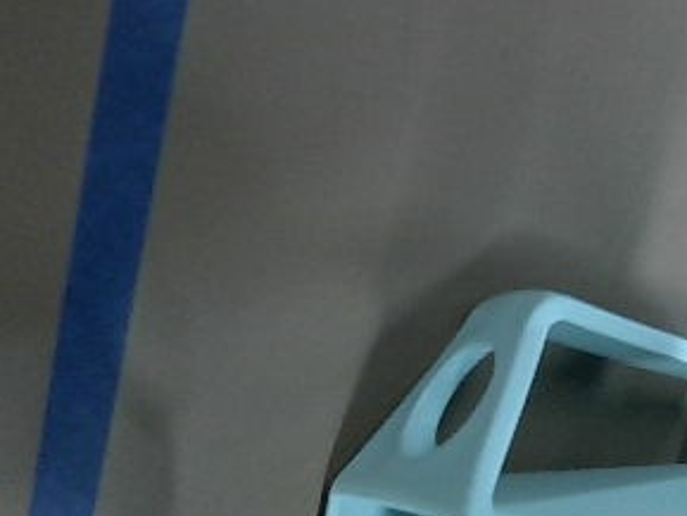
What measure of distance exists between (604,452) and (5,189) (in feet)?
0.422

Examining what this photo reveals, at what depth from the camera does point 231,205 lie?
174mm

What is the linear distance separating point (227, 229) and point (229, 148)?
1.3cm

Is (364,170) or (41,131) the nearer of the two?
(41,131)

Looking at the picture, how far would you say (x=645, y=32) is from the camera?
0.625 feet

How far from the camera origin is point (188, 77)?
6.48 inches

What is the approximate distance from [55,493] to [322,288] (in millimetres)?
53

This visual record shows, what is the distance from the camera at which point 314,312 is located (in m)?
0.186

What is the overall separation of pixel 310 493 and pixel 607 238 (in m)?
0.072

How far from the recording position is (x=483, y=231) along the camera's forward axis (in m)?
0.193

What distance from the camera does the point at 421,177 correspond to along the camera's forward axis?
0.184 meters

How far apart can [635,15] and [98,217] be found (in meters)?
0.095

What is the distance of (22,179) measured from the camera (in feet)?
0.528

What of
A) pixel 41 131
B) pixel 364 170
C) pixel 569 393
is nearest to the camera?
pixel 41 131

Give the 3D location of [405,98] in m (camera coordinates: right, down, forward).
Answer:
(0.010, -0.025, 0.178)

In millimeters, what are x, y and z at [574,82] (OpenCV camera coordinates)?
(40, -30, 189)

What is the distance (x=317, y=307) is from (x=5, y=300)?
0.157ft

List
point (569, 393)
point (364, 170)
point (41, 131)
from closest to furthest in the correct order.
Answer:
1. point (41, 131)
2. point (364, 170)
3. point (569, 393)

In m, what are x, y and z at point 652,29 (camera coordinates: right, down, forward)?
(0.054, -0.040, 0.191)

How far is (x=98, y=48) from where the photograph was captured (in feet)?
0.520

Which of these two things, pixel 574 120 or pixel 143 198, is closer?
pixel 143 198

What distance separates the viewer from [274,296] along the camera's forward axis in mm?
182
